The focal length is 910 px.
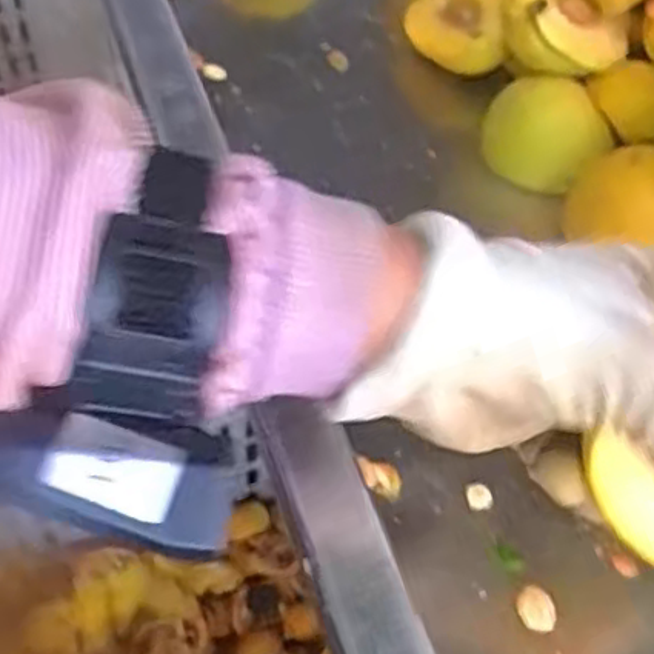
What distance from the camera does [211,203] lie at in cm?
24.2

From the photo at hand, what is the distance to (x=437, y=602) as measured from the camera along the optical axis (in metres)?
0.427

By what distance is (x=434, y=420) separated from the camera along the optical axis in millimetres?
281

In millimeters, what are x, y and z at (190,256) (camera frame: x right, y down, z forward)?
(-35, -18, 234)

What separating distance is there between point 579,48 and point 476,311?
281mm

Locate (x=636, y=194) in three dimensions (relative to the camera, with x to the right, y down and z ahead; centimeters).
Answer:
(14.3, -6.1, 42.8)

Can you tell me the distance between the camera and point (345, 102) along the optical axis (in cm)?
53.4

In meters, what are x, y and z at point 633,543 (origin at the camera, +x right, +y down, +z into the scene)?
(0.097, 0.069, 0.294)

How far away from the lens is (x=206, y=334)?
0.236 meters

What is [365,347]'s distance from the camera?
0.844ft

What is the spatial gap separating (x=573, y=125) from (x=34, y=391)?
12.80 inches

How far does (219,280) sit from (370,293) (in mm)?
42

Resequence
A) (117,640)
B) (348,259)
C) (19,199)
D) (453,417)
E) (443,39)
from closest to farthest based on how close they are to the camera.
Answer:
(19,199)
(348,259)
(453,417)
(443,39)
(117,640)

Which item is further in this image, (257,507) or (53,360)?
(257,507)

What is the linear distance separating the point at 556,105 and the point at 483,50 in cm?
6.5

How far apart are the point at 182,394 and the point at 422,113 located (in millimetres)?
349

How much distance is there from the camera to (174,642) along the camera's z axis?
24.69 inches

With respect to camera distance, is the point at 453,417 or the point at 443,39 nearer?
the point at 453,417

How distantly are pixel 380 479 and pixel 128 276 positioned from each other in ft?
0.561

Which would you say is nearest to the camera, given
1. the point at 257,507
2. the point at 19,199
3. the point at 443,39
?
the point at 19,199

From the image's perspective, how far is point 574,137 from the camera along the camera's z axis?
0.471 meters

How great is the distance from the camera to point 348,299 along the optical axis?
24.7 centimetres
